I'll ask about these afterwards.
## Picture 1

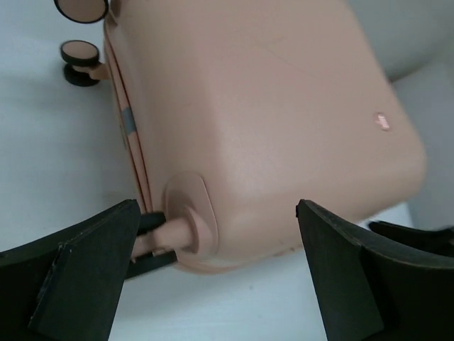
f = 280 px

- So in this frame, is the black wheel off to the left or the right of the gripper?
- Left.
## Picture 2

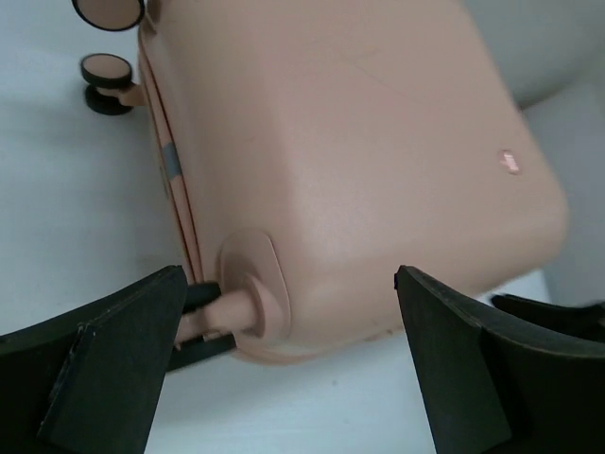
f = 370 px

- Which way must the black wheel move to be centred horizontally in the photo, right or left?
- Right.
